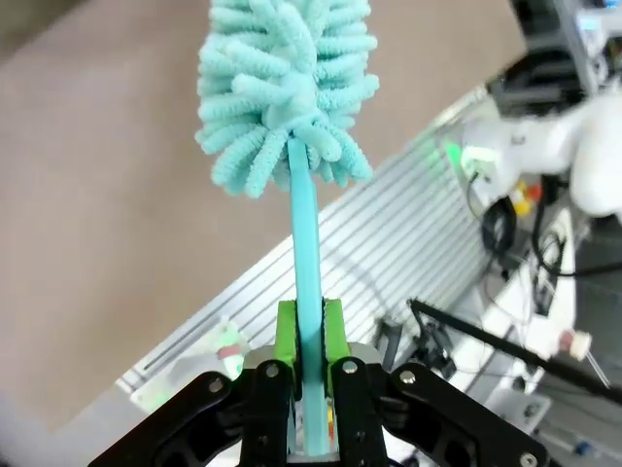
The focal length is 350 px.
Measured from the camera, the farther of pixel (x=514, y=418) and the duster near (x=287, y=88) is pixel (x=514, y=418).
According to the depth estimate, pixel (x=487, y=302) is 84 centimetres from the camera.
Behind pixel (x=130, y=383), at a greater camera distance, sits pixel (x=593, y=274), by 11 centimetres.
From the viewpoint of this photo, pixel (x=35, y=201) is 32 centimetres away.
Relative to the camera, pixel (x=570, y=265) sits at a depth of 97 centimetres.
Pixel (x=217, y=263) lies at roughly 43 centimetres from the camera.
